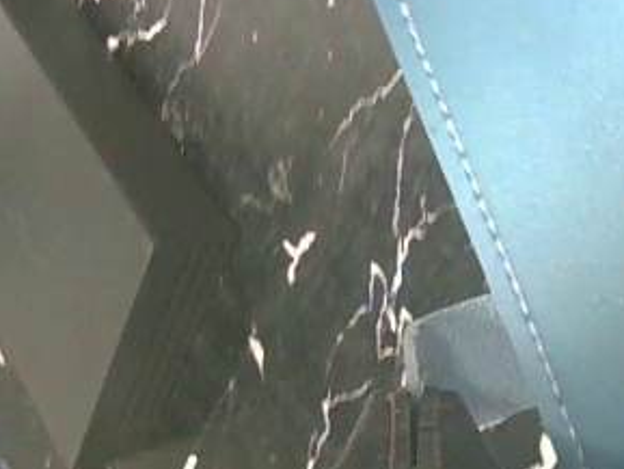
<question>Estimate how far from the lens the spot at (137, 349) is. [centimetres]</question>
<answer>26.3 centimetres</answer>
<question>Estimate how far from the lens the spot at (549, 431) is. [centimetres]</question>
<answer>11.7 centimetres</answer>
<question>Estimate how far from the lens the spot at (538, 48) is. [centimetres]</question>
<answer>11.9 centimetres</answer>
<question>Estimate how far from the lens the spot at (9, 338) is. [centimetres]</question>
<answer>31.4 centimetres</answer>
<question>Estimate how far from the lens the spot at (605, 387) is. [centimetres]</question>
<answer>11.4 centimetres</answer>
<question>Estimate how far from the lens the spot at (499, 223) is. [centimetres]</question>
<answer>12.2 centimetres</answer>
